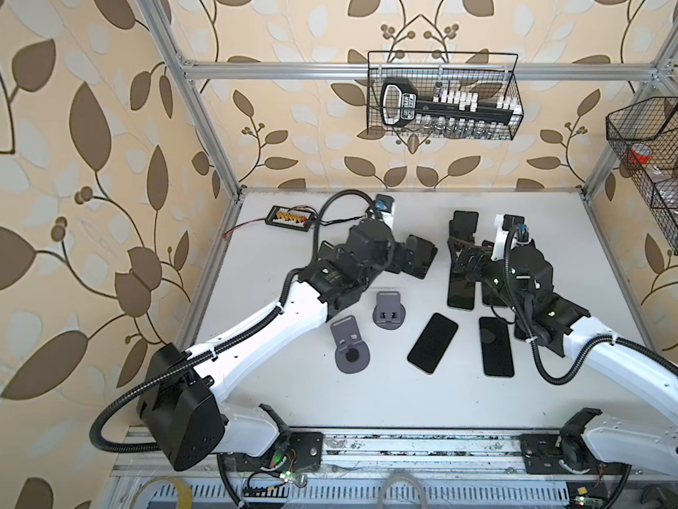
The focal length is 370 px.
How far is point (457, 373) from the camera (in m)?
0.855
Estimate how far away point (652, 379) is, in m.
0.468
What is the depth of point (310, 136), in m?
1.105
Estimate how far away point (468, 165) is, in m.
1.194
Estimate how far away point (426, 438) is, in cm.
78.1
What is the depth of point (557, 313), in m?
0.596
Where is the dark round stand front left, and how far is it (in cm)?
(352, 354), 87.7 cm
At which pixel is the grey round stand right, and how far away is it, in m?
(388, 313), 0.900 m
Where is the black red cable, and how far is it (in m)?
(259, 219), 1.144 m
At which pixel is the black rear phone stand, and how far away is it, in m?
(462, 227), 1.043 m
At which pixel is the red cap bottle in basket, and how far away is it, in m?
(642, 153), 0.896 m
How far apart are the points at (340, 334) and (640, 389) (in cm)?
54.7
